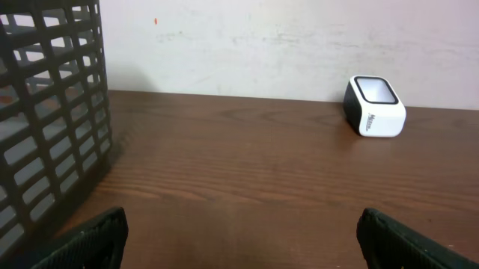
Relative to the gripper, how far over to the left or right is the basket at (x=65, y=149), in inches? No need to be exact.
Left by 7 in
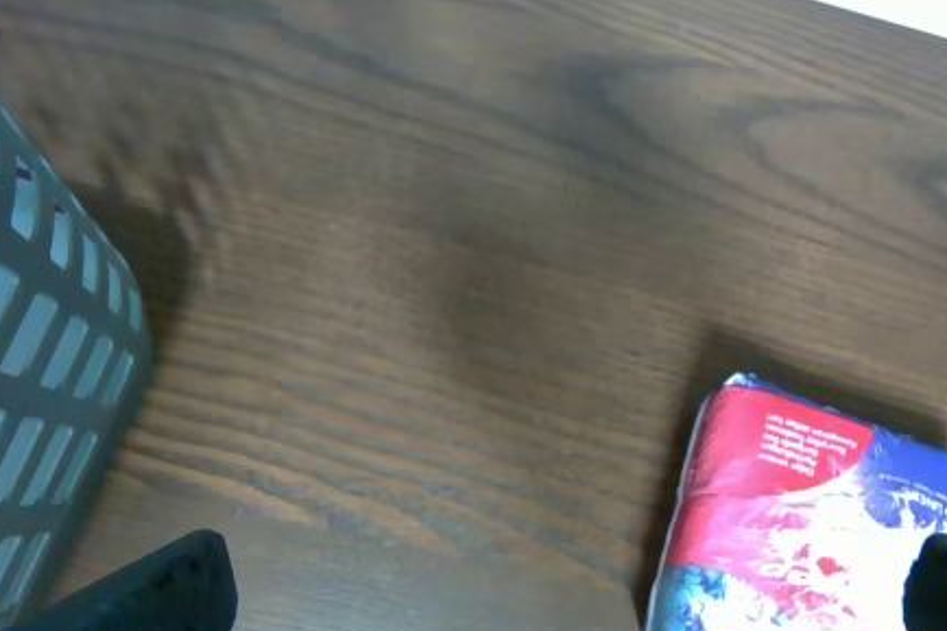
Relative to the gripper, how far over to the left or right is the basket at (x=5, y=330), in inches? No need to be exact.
Left by 7 in
